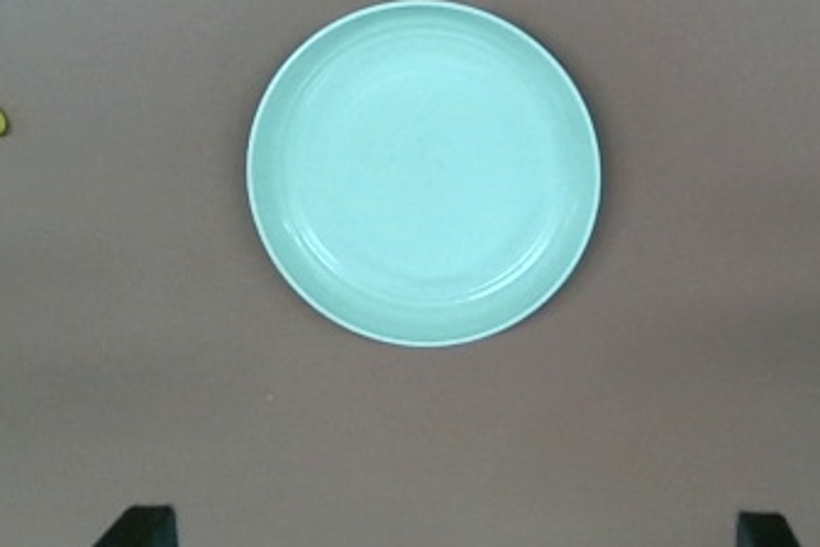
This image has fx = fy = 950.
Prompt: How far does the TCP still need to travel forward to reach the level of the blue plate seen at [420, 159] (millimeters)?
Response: 393 millimeters

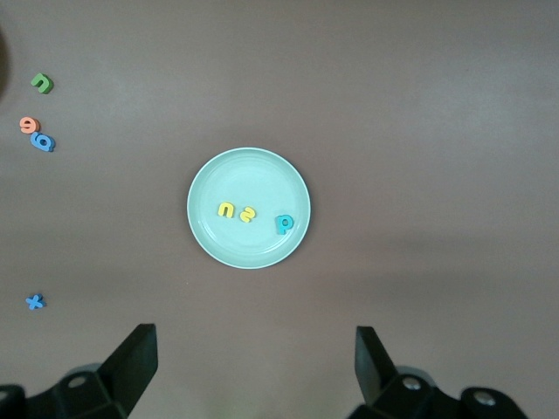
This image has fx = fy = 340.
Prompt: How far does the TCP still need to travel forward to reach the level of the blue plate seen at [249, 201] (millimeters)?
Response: 405 millimeters

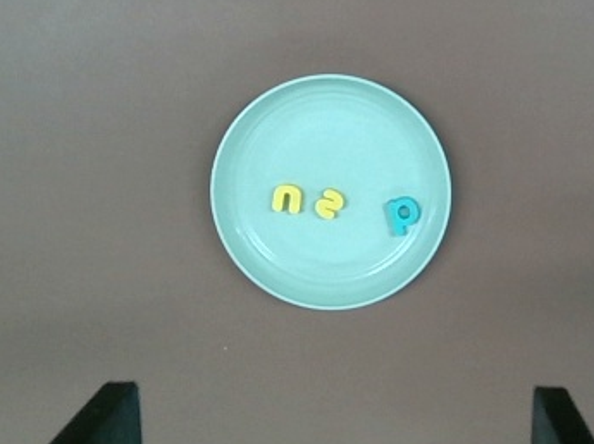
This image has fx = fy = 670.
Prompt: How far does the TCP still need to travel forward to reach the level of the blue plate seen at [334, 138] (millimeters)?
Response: 406 millimeters

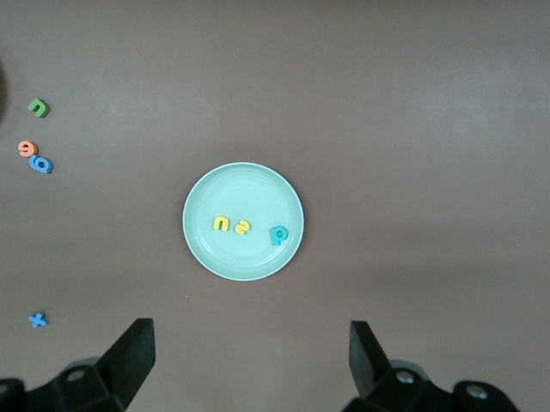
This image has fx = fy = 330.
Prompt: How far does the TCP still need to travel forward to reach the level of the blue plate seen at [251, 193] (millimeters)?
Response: 402 millimeters

